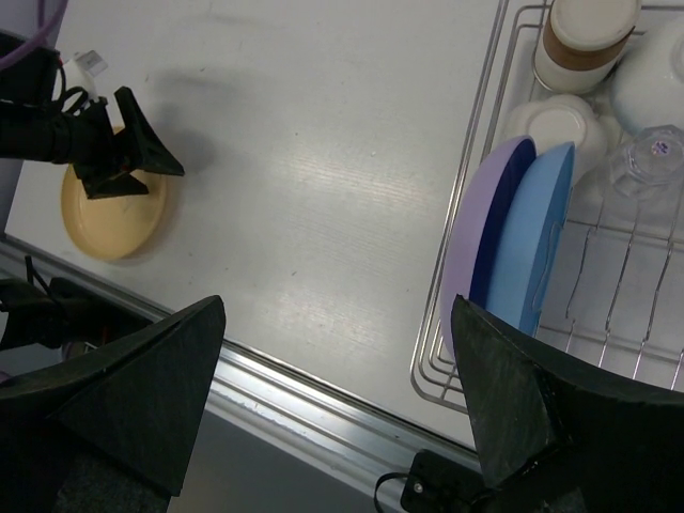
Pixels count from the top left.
Projected onto the approach axis, the distance from the fingertips to the blue plate located at (528, 245) comes to 8.9 cm.
The dish rack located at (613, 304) lies roughly 37.4 cm from the fingertips.
The lateral shift required before the jaws line up with the blue plate located at (528, 245) is 11.4 cm to the right.
